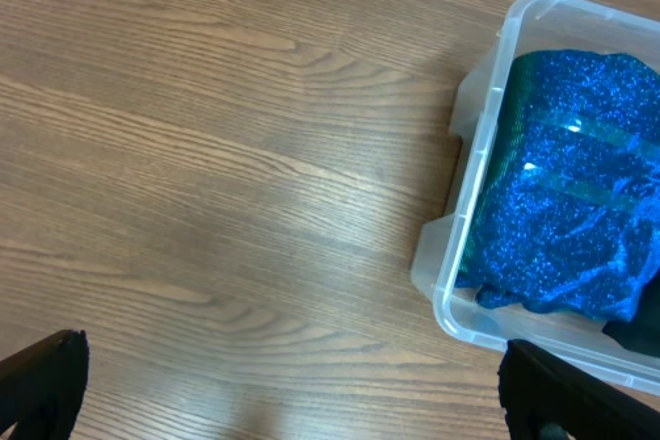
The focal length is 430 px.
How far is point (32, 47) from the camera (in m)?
0.457
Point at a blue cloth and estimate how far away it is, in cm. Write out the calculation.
Position in the image: (602, 124)
Endpoints: (558, 309), (624, 53)
Apparent size = √((624 - 558)² + (309 - 53)²) = 264 px
True size ≈ 20.6 cm
Distance = focal length × true size / apparent size = 430 × 20.6 / 264 = 33.6 cm
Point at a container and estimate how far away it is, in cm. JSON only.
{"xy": [554, 20], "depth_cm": 33.7}
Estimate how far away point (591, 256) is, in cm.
33.7
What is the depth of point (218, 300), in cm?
44.7
